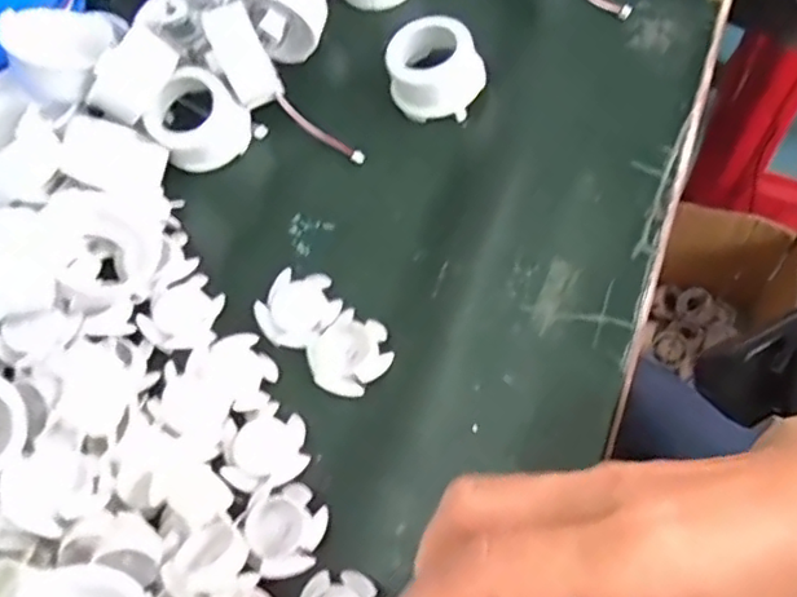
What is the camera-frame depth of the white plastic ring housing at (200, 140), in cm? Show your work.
Edge pixels: (163, 85), (231, 162)
Actual size across the view: about 5.9 cm
Size in pixels = sqrt((231 - 163)^2 + (162 - 85)^2) = 103 px
Focal length: about 730 px
Depth = focal length * actual size / size in pixels = 730 * 5.9 / 103 = 41.8 cm
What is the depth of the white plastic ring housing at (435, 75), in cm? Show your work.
Edge pixels: (436, 15), (435, 120)
Actual size across the view: about 6.0 cm
Size in pixels = sqrt((436 - 435)^2 + (120 - 15)^2) = 105 px
Depth = focal length * actual size / size in pixels = 730 * 6.0 / 105 = 41.7 cm
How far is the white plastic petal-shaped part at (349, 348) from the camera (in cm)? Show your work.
Edge pixels: (316, 385), (381, 323)
Actual size across the view: about 4.5 cm
Size in pixels = sqrt((381 - 316)^2 + (385 - 323)^2) = 90 px
Depth = focal length * actual size / size in pixels = 730 * 4.5 / 90 = 36.5 cm
